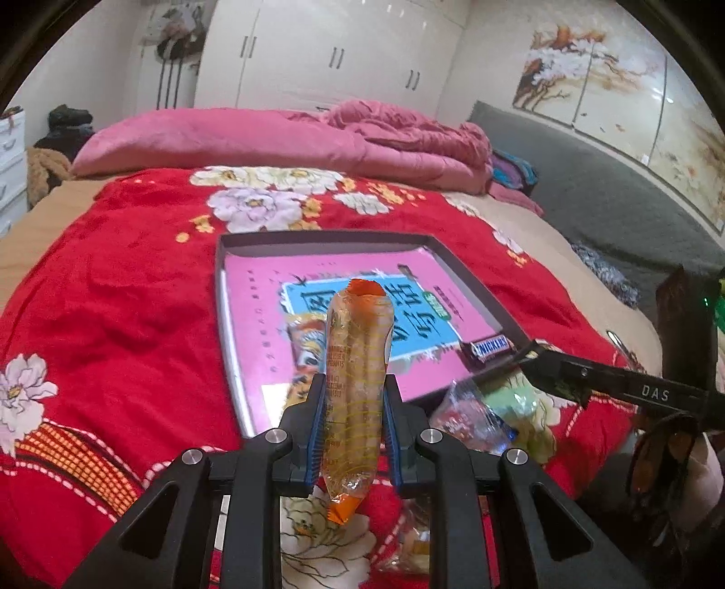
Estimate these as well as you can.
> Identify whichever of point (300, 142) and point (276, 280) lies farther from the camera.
point (300, 142)
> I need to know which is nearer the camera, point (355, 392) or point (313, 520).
point (355, 392)
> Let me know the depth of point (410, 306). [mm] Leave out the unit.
313
